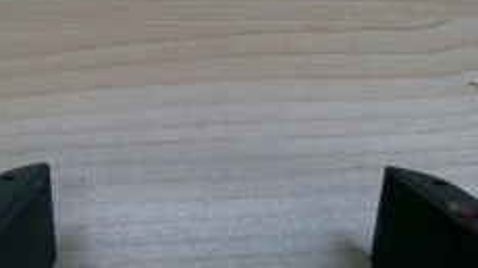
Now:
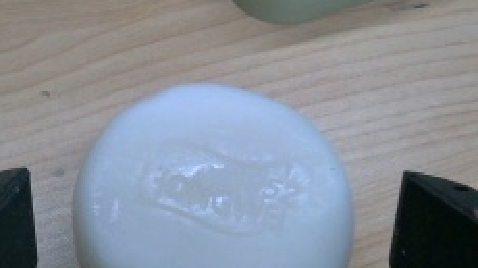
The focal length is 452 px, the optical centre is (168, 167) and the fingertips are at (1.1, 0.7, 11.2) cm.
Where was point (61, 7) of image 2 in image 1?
out of view
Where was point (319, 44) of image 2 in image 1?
out of view
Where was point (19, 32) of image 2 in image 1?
[427, 11]
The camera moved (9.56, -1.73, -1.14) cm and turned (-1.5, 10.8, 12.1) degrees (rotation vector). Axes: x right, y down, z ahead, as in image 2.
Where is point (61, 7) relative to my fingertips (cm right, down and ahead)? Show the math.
Same point in image 1: out of view, so can't triangulate
Estimated depth ≈ 16.9 cm
Right of the camera = (x - centre x) × depth / focal length = (61 - 168) × 16.9 / 452 = -4.0 cm
Down from the camera = (y - centre y) × depth / focal length = (7 - 167) × 16.9 / 452 = -6.0 cm
Offset = (right, down, depth) - fingertips = (-4.0, -6.0, 16.9) - (1.1, 0.7, 11.2) = (-5.1, -6.7, 5.7) cm
Between the fingers? no
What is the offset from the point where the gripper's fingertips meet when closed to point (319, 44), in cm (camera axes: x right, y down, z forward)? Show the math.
Same point in image 1: out of view, so can't triangulate
Estimated depth ≈ 16.9 cm
Right of the camera = (x - centre x) × depth / focal length = (319 - 168) × 16.9 / 452 = 5.6 cm
Down from the camera = (y - centre y) × depth / focal length = (44 - 167) × 16.9 / 452 = -4.6 cm
Offset = (right, down, depth) - fingertips = (5.6, -4.6, 16.9) - (1.1, 0.7, 11.2) = (4.5, -5.3, 5.7) cm
Between the fingers? no
